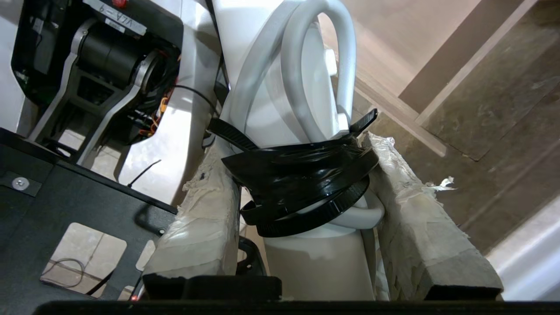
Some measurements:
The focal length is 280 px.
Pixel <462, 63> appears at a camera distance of 0.537 meters.
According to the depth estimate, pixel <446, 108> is 0.691 meters from the camera.
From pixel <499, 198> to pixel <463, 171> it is 0.094 meters.
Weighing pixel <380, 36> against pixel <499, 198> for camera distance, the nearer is pixel <499, 198>.
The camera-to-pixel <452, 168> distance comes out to 0.598 meters.
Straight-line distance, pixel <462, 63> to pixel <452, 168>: 0.212 meters.
